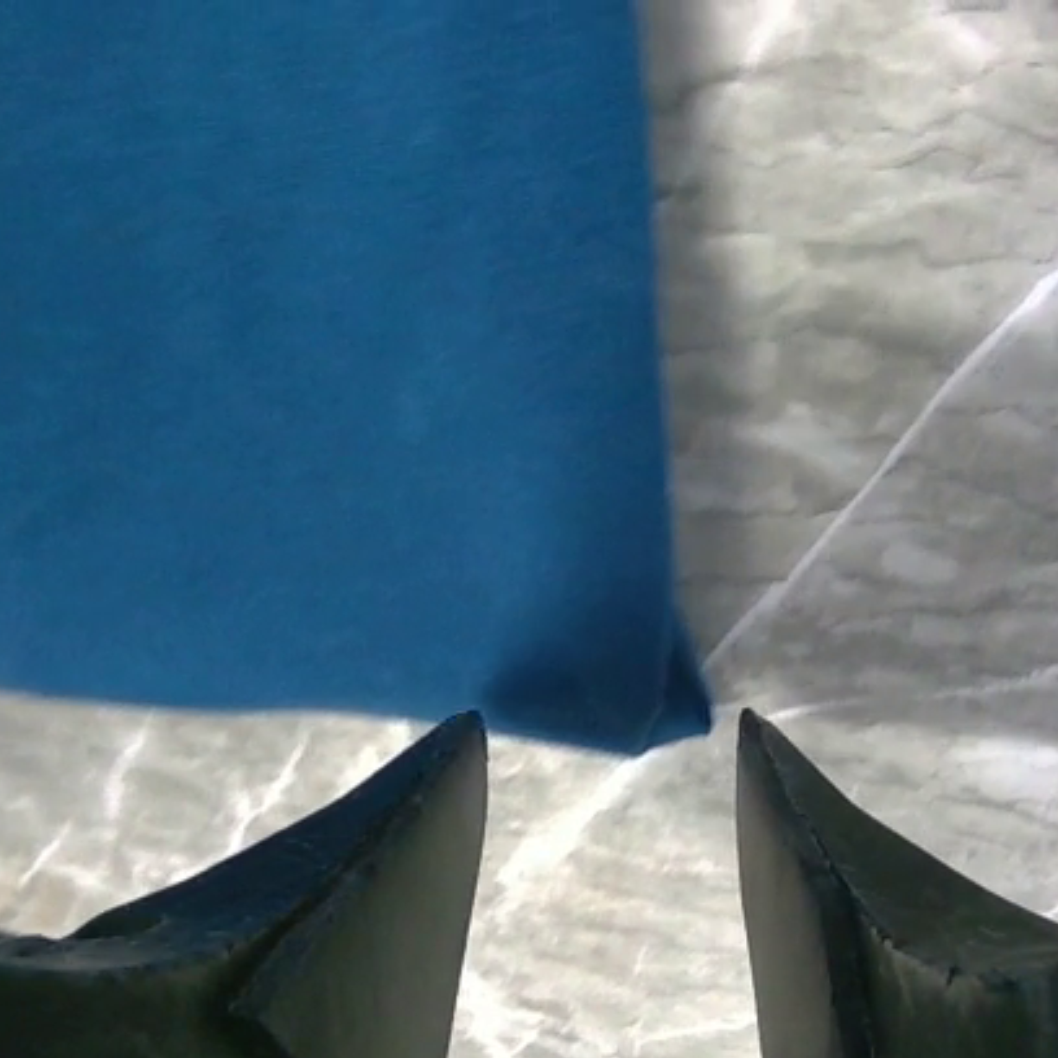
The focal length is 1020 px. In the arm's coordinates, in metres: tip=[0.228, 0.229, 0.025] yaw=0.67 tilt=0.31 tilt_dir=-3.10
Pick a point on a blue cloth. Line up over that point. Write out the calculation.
Blue cloth: pixel (226, 335)
Going straight down, the gripper lands at: (627, 691)
Offset right in the picture ~ -0.049 m
Offset up in the picture ~ 0.056 m
Picture right, in the arm's axes = (cos(yaw), sin(yaw)) = (cos(0.67), sin(0.67)) = (0.784, 0.621)
Picture up, in the arm's axes = (-sin(yaw), cos(yaw)) = (-0.621, 0.784)
Move = offset right * picture right + offset up * picture up = -0.049 * (0.784, 0.621) + 0.056 * (-0.621, 0.784) = (-0.073, 0.013) m
New position = tip + move = (0.228, 0.229) + (-0.073, 0.013) = (0.155, 0.242) m
Length of the move = sqrt((-0.073)**2 + 0.013**2) = 0.074 m
Lined up before the move (within 0.02 m)? 0.074 >= 0.02, so no
